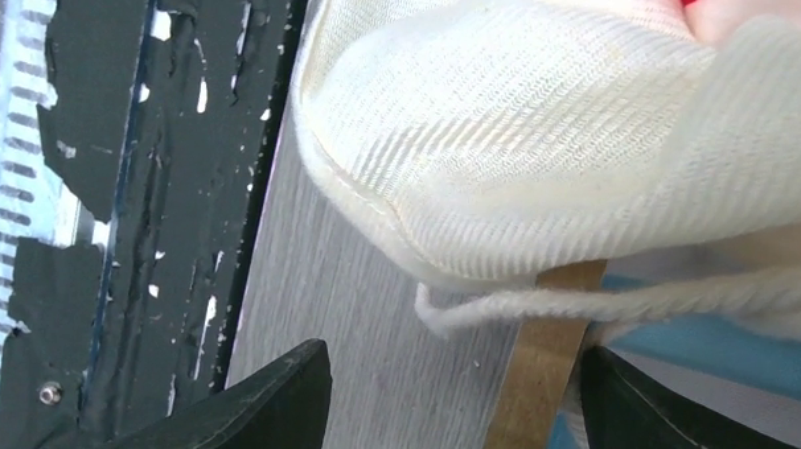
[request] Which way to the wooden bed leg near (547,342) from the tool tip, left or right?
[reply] right
